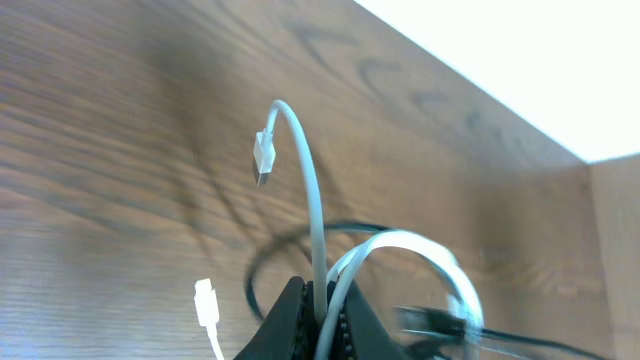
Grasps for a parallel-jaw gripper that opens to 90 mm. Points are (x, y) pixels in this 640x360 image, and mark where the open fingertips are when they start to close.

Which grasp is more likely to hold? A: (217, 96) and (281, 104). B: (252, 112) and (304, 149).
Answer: B

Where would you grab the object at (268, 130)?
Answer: [[255, 115], [302, 146]]

